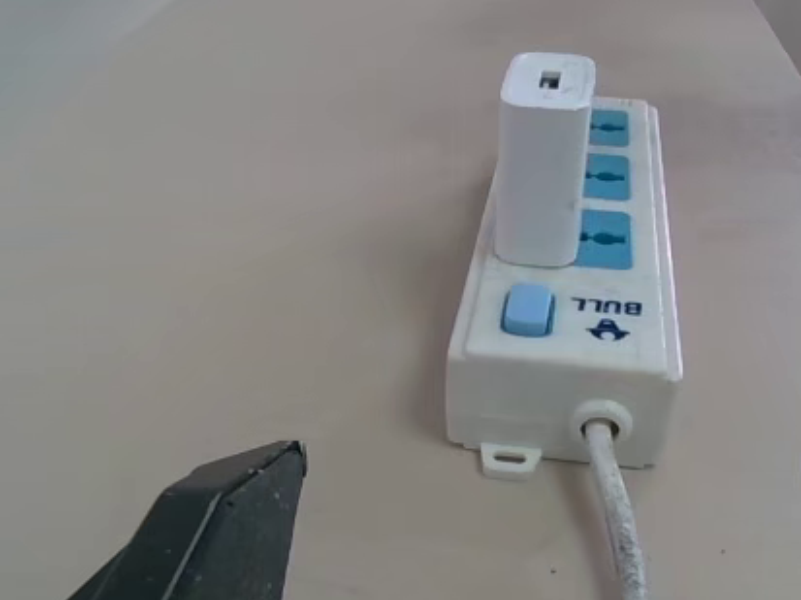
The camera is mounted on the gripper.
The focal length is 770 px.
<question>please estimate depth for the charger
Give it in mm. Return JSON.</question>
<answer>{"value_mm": 184}</answer>
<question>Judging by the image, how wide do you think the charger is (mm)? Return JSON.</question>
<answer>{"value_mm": 21}</answer>
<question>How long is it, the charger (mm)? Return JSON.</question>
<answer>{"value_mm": 54}</answer>
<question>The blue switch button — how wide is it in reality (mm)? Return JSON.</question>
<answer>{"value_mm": 12}</answer>
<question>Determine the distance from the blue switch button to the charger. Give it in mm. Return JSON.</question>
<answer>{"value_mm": 37}</answer>
